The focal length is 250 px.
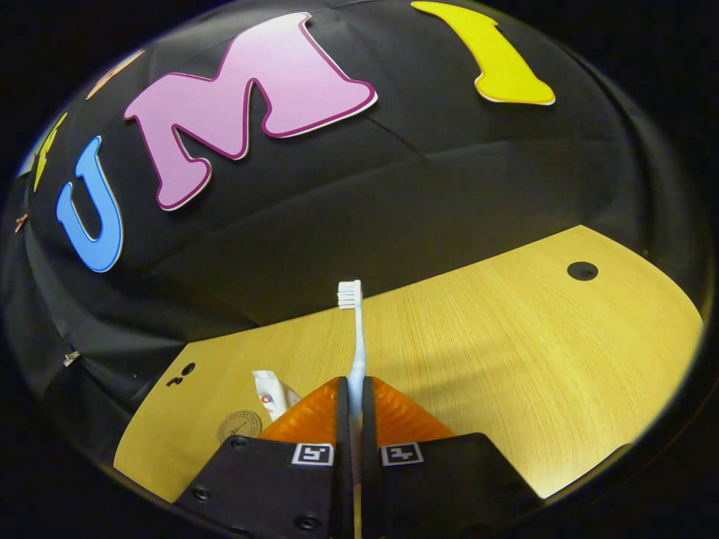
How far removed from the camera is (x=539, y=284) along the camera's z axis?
28.4 centimetres

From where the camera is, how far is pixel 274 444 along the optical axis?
59 mm

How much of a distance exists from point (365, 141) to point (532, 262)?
339mm

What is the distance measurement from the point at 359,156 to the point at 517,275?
1.013ft

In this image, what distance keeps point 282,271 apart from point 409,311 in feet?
0.72

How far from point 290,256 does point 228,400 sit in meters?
0.31

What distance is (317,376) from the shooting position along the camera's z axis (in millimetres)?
309

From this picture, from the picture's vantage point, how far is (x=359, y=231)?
1.137 feet

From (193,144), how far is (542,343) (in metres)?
0.53

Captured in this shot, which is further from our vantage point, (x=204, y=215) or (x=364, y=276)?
(x=364, y=276)

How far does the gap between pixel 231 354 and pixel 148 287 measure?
0.860 ft

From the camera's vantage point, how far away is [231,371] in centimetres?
38.9

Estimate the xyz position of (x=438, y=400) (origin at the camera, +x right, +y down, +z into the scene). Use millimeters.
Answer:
(83, 153, 205)

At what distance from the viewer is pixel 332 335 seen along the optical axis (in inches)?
15.38

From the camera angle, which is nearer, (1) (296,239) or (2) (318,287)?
(1) (296,239)

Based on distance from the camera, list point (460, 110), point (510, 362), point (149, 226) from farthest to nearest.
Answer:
point (149, 226) > point (460, 110) > point (510, 362)

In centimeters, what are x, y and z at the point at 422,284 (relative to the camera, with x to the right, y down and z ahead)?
(11.1, 3.0, 41.1)

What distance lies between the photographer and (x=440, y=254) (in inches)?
15.04

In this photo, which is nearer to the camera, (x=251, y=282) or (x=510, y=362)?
(x=510, y=362)

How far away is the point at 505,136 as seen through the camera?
253 mm

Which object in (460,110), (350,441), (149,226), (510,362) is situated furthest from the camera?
(149,226)

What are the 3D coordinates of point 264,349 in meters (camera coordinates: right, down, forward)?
(-0.186, 0.179, 0.423)

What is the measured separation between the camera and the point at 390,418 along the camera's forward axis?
88 millimetres
